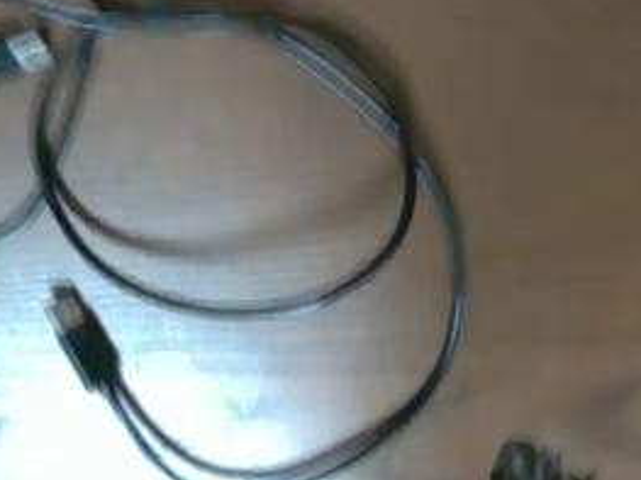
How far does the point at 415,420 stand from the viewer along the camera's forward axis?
1.121 feet

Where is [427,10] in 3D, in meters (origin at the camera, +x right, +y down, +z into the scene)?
(0.039, -0.086, 0.303)

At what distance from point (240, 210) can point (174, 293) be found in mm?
43

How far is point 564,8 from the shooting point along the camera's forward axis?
0.310m

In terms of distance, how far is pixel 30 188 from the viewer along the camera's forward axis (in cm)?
29.8

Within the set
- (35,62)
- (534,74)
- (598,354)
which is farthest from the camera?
(598,354)

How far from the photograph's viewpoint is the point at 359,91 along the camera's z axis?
30.7cm

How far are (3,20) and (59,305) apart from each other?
11.3 cm

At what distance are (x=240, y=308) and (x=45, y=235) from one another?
0.084 meters

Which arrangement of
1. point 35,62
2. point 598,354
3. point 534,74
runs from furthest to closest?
point 598,354 → point 534,74 → point 35,62

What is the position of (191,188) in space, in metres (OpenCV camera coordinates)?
(-0.051, -0.020, 0.307)

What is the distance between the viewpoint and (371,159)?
0.313m

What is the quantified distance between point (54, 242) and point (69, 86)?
62 mm

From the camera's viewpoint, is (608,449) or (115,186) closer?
(115,186)

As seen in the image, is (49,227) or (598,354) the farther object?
(598,354)

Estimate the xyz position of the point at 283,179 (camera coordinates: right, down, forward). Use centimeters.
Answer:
(-1.5, -2.4, 31.0)

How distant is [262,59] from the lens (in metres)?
0.299

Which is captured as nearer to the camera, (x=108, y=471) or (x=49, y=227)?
(x=49, y=227)

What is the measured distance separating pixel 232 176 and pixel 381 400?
0.114m

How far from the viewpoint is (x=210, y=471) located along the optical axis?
33.6 cm

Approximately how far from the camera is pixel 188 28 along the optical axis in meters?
0.293

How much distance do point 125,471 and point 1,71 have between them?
6.82 inches

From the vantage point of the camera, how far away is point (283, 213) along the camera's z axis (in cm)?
31.4
